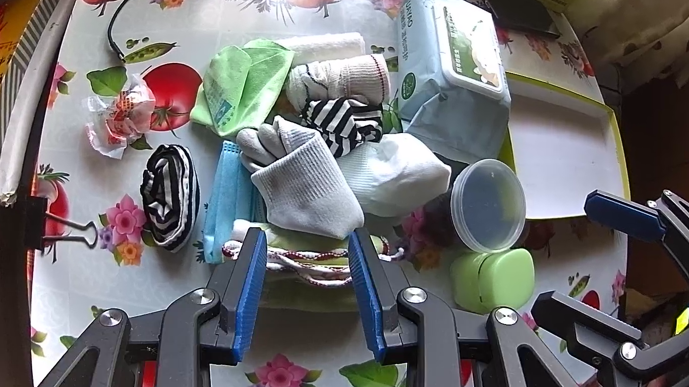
If a spotlight sweeping sideways lit the white sock at pixel (397, 172) first and then the crumpled wrapper, which way was it moving, left or right? left
Would the blue face mask get closer to the centre if the camera's view shifted right? no
Facing the camera, which way do I nudge the white sock at pixel (397, 172) so it gets nearer the crumpled wrapper, my left or right? right
If the camera image were flipped horizontally, on which side of the grey sock at pixel (302, 184) would the rolled striped sock at pixel (171, 197) appear, left or right? right
Which side of the blue face mask do I nudge, left or right, so it ends up farther from the middle of the image? right
Suppose you tipped the photo onto its side so its top edge faced right. Which of the crumpled wrapper or the blue face mask would sit nearer the left edge? the blue face mask
